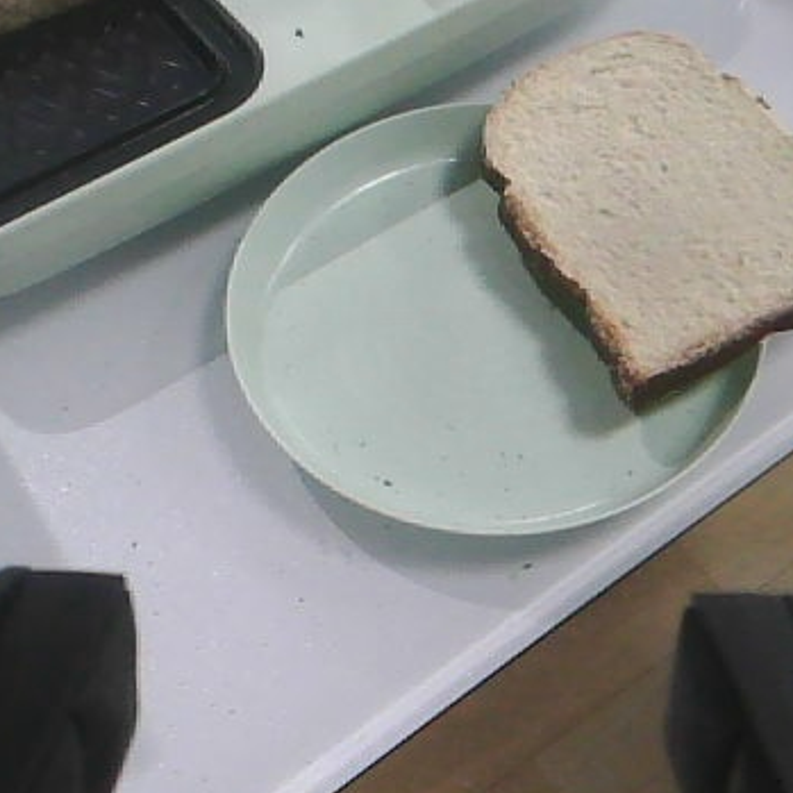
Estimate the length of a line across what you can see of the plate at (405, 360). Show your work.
True size ~ 17.1 cm
Edge pixels: (280, 186), (636, 504)
Apparent size = sqrt((636 - 280)**2 + (504 - 186)**2) = 477 px
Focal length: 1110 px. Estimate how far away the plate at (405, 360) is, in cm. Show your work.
Distance from the camera = focal length * true size / apparent size = 1110 * 17.1 / 477 = 39.8 cm
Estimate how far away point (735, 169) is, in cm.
38.7
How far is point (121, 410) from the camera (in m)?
0.387
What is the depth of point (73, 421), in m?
0.386
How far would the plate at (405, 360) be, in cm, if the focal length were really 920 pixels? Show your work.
Distance from the camera = focal length * true size / apparent size = 920 * 17.1 / 477 = 33.0 cm
